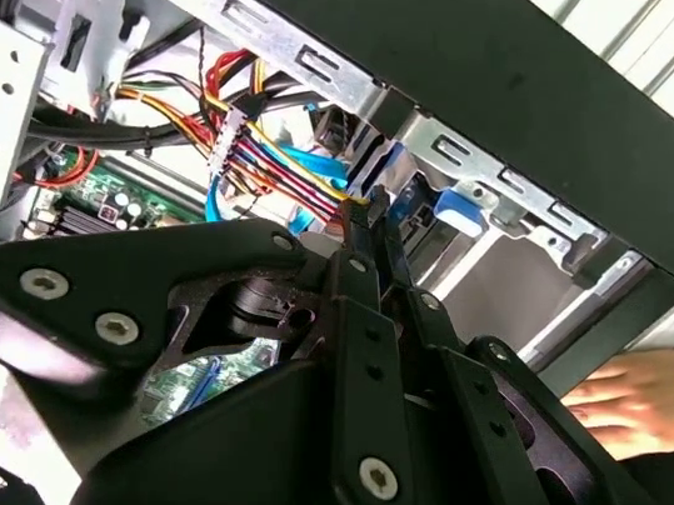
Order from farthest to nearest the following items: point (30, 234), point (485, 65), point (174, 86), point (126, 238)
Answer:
point (30, 234)
point (174, 86)
point (485, 65)
point (126, 238)

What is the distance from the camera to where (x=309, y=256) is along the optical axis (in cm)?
13.0

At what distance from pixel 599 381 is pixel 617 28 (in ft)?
0.91

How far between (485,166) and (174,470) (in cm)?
12.8

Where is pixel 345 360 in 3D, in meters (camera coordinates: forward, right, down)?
(0.083, 0.001, 0.018)

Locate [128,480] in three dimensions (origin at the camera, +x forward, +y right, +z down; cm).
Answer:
(5.5, -2.4, 2.6)

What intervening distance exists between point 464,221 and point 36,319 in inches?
5.40

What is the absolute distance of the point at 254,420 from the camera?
7.2 cm

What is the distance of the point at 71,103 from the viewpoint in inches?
9.65

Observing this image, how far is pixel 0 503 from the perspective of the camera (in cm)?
32.4

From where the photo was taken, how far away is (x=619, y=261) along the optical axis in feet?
0.58

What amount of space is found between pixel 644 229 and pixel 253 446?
5.98 inches

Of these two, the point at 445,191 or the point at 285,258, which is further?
the point at 445,191

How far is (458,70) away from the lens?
136 millimetres

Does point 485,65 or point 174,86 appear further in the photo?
point 174,86

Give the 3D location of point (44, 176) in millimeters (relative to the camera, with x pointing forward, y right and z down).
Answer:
(303, -182, -47)

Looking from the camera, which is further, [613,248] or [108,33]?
[108,33]

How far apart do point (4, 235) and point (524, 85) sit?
350mm

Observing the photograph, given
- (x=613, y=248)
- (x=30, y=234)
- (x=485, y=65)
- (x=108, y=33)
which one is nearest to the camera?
(x=485, y=65)

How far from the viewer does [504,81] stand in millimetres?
138

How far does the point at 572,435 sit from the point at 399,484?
0.177 ft

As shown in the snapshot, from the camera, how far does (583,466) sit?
9.3 cm

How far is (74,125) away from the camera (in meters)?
0.23
